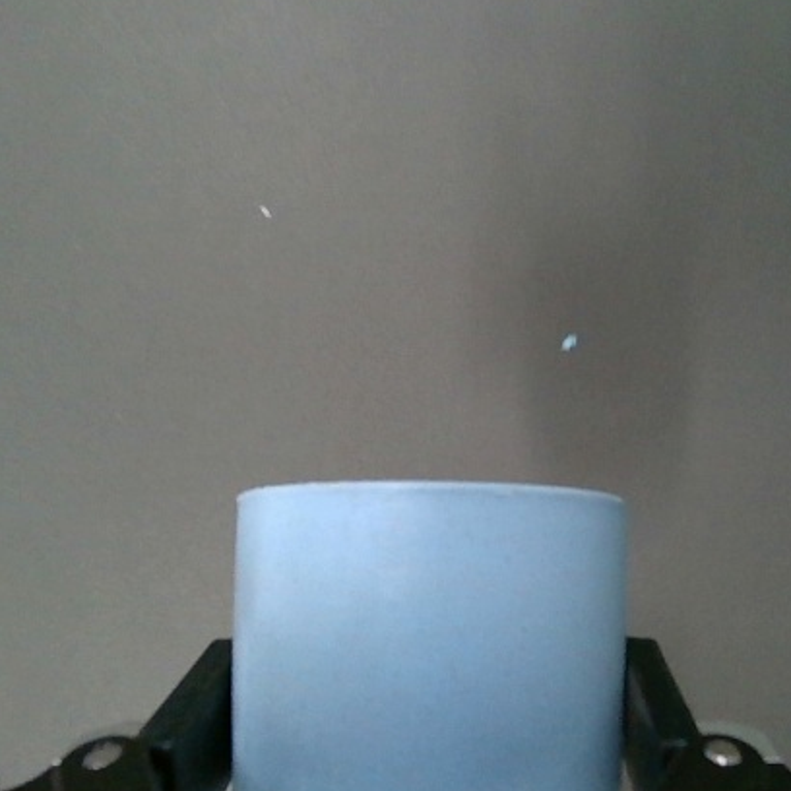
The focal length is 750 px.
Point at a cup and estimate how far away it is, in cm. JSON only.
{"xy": [431, 631], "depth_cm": 10.8}
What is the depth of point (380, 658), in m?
0.108
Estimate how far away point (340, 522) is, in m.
0.111
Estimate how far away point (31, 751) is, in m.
0.340
